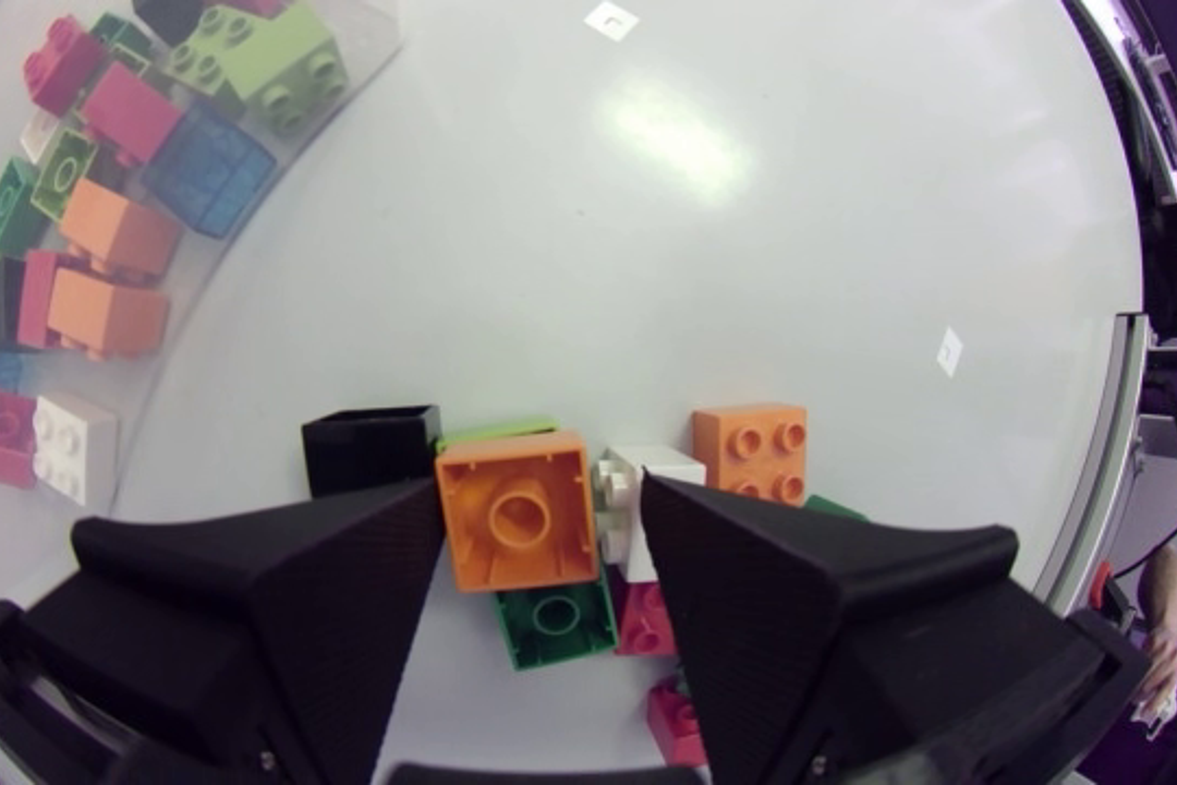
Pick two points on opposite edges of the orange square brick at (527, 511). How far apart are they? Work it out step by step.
Physical span ~ 3.0 cm
Edge pixels: (446, 521), (591, 504)
Span in the image = sqrt((591 - 446)**2 + (521 - 504)**2) = 146 px
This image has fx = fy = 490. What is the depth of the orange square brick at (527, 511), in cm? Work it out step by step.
Depth = focal length * physical span / span in the image = 490 * 3.0 / 146 = 10.1 cm
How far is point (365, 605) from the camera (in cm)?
6.4
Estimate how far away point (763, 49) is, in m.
0.154
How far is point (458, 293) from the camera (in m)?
0.143
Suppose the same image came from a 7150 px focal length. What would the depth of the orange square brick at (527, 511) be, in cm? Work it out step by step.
Depth = focal length * physical span / span in the image = 7150 * 3.0 / 146 = 146.9 cm
